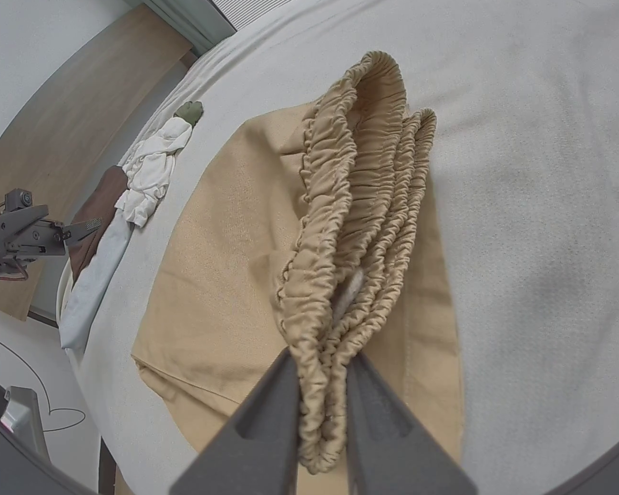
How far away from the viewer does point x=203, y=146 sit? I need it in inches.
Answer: 14.7 in
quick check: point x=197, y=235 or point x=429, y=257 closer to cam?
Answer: Point x=429, y=257
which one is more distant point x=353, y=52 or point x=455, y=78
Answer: Point x=353, y=52
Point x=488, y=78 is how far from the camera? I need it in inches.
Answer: 5.2 in
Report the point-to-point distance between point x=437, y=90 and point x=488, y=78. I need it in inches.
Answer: 1.6 in
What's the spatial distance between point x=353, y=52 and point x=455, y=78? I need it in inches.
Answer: 6.2 in
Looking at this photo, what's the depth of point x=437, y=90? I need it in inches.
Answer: 6.1 in
